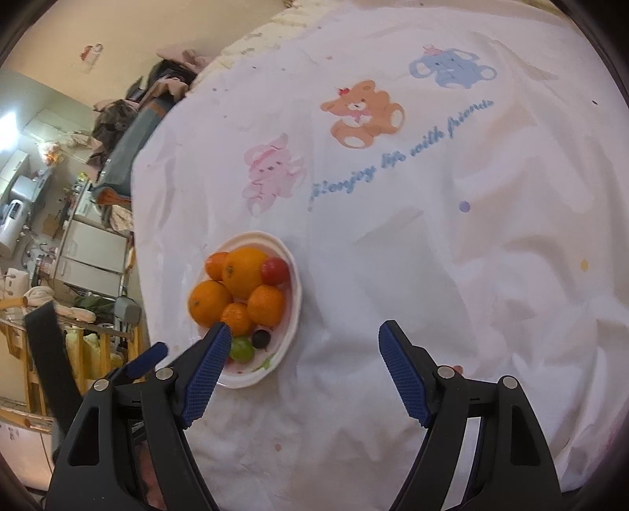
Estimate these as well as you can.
[request] narrower than 4 centimeters, the red tomato located at <274, 270>? Yes or no?
[reply] yes
[request] Figure out whether the white sheet located at <492, 242> or the white plate is nearer the camera.
[reply] white sheet
[request] What depth would a depth sensor at the camera report for the red tomato located at <274, 270> in centimeters? Digits only.
[reply] 24.5
